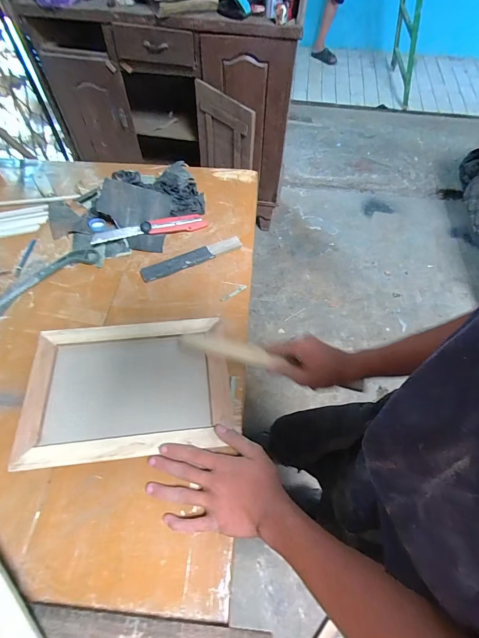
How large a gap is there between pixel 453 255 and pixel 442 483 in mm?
1859

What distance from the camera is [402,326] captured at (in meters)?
1.497

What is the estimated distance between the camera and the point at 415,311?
5.082 feet

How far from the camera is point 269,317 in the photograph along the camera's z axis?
1.517m

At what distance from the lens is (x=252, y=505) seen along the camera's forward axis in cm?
40.1

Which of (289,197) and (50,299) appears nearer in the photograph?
(50,299)

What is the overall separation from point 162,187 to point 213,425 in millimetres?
508

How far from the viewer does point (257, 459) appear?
1.413 feet

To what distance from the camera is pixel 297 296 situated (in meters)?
1.584

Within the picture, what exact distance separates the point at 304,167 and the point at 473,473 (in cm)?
217.1

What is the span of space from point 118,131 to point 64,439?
1.375 meters

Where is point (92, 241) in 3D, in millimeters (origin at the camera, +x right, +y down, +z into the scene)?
(-284, -150, 622)

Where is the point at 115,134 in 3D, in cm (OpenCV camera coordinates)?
(-54.2, -80.9, 139.4)

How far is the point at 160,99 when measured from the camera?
1.448 metres

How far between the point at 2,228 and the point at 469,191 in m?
2.049

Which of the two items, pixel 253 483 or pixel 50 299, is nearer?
pixel 253 483

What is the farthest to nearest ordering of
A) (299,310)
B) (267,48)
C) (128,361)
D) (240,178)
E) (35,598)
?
(299,310)
(267,48)
(240,178)
(128,361)
(35,598)

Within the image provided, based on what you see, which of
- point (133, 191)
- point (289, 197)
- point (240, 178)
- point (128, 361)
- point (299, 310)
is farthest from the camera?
point (289, 197)

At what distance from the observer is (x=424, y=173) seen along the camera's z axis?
208.8cm

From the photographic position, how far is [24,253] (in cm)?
63.0

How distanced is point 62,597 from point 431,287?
1779 mm

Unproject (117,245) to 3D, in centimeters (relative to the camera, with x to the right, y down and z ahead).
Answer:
(-24.2, -14.7, 64.1)
